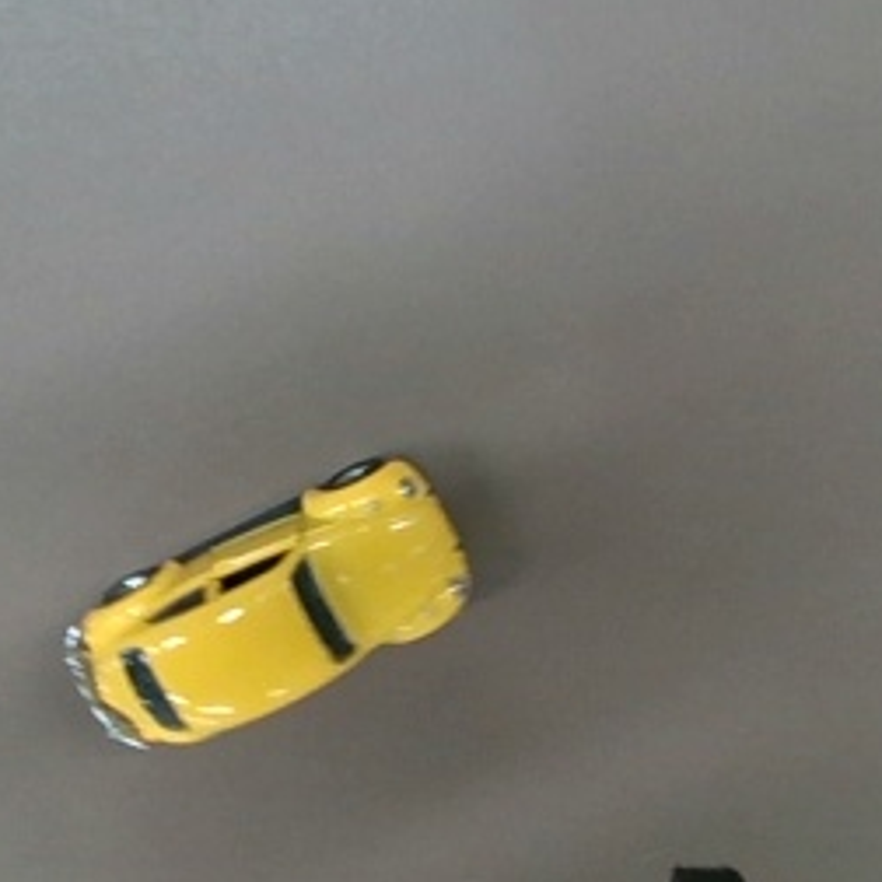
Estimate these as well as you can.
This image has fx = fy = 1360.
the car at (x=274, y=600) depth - 0.344 meters
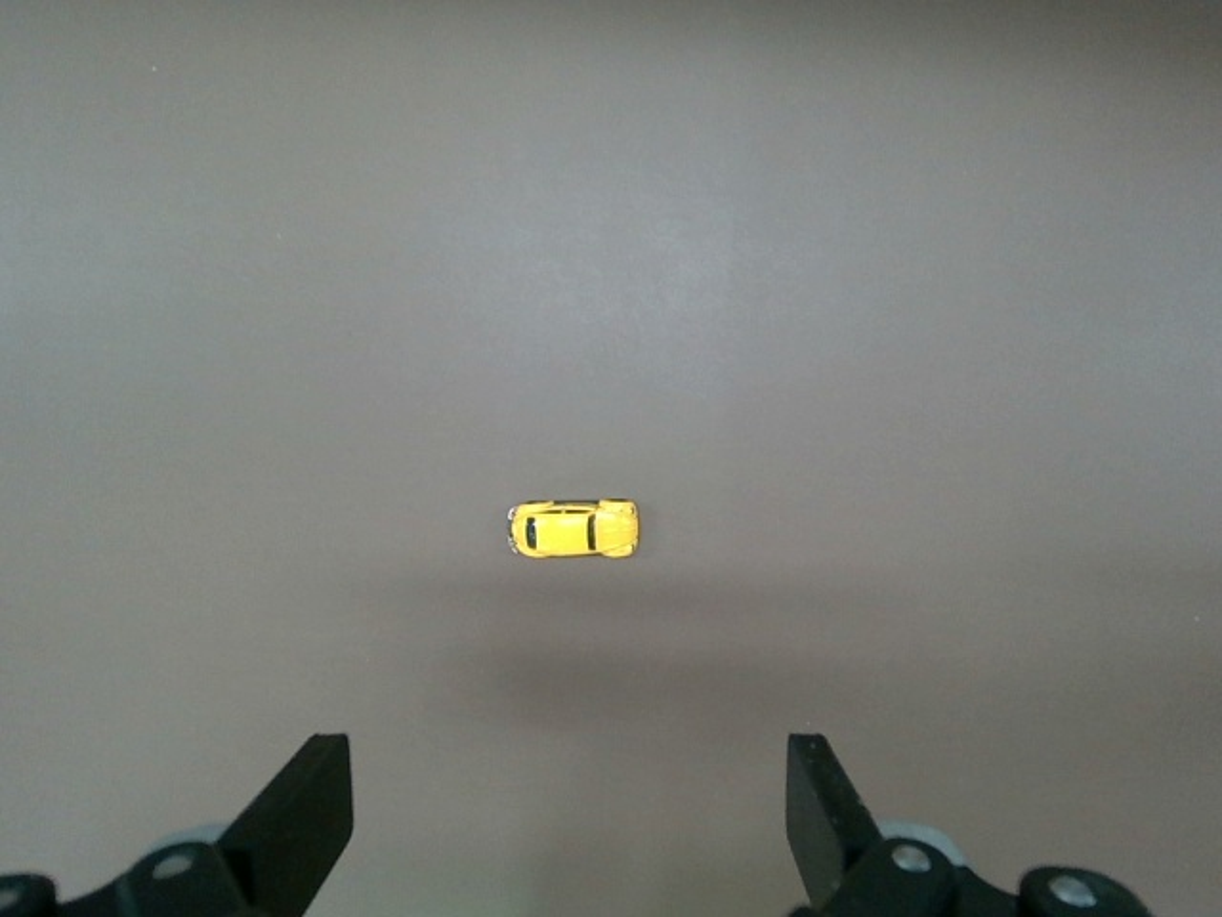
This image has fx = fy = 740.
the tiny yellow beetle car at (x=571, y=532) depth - 0.602 meters
